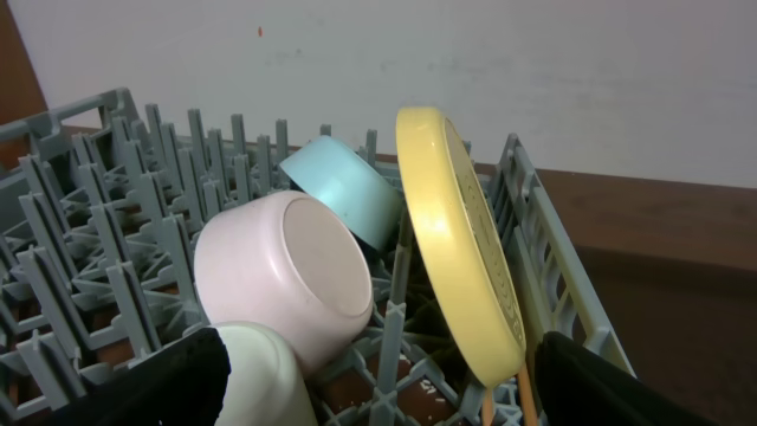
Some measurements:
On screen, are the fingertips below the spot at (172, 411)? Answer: no
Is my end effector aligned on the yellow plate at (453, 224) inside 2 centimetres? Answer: no
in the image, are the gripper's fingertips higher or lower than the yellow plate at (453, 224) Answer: lower
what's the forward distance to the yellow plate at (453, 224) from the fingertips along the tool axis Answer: about 0.085 metres
